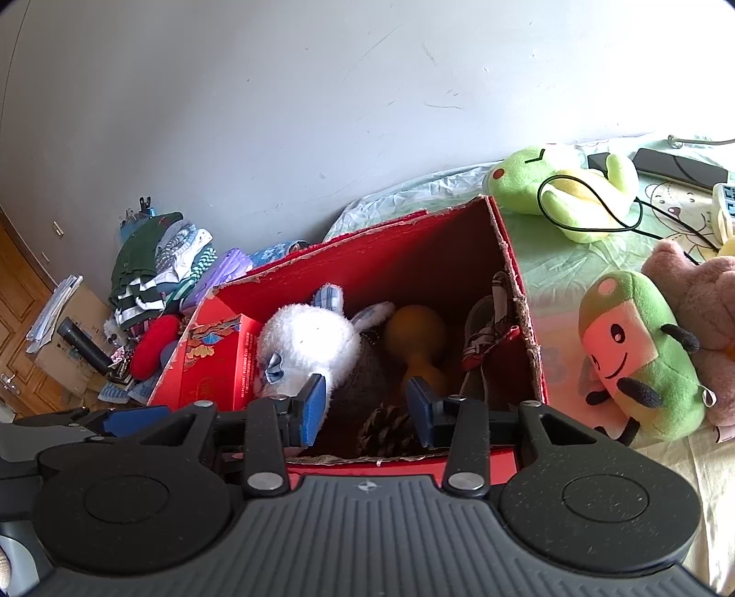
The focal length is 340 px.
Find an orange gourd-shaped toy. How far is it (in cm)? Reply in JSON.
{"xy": [414, 336], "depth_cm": 28.4}
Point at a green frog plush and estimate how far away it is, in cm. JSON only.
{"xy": [514, 181], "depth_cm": 36.0}
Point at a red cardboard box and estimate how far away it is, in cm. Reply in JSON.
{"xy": [440, 262], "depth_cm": 28.3}
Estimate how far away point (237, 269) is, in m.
0.643
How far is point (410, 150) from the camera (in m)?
0.583
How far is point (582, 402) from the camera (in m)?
0.217
